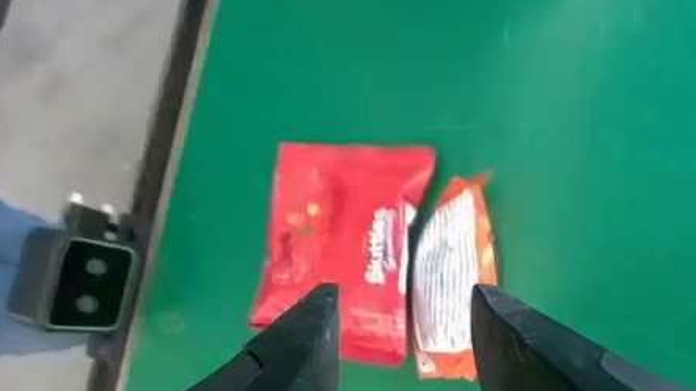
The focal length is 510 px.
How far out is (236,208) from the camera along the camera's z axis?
0.264 m

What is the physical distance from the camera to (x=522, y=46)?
228 mm

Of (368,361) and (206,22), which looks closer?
(368,361)

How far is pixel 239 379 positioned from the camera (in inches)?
2.56

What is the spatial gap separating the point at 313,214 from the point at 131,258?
0.338 ft

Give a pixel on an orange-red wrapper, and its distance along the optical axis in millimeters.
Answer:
(443, 278), 196 millimeters

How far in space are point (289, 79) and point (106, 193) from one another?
51.22 inches

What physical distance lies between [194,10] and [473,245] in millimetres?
223

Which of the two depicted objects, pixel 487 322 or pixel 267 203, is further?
pixel 267 203

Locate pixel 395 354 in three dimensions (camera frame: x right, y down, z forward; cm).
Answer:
(1.9, 6.3, 19.8)

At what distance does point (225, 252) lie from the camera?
0.852ft

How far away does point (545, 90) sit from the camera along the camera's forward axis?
0.219 m

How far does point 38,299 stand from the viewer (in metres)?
0.227

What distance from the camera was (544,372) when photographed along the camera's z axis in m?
0.070

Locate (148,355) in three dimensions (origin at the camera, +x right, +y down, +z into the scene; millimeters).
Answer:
(-102, 82, 261)

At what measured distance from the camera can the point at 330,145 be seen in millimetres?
252

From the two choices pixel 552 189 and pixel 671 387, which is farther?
pixel 552 189

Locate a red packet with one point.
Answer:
(338,250)

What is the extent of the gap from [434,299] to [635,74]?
12.4 centimetres
